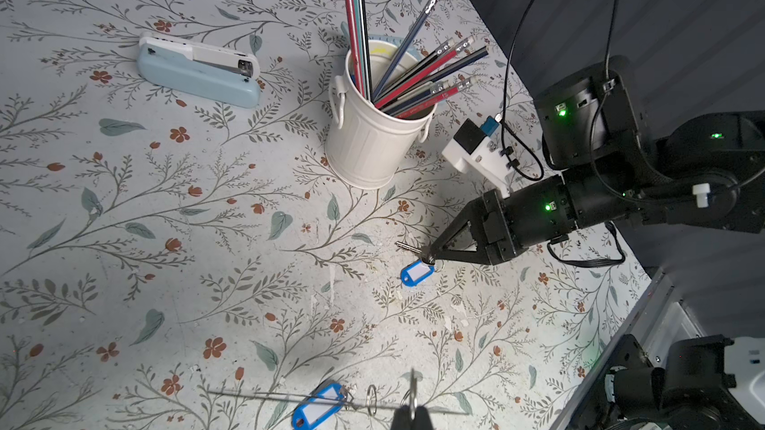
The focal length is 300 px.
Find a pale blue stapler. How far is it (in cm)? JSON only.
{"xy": [191, 67], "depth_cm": 30.0}
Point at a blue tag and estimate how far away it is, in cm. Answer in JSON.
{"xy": [416, 271], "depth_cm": 36.6}
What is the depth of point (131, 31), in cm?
31.5
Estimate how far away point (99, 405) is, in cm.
21.7
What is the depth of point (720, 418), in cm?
31.1
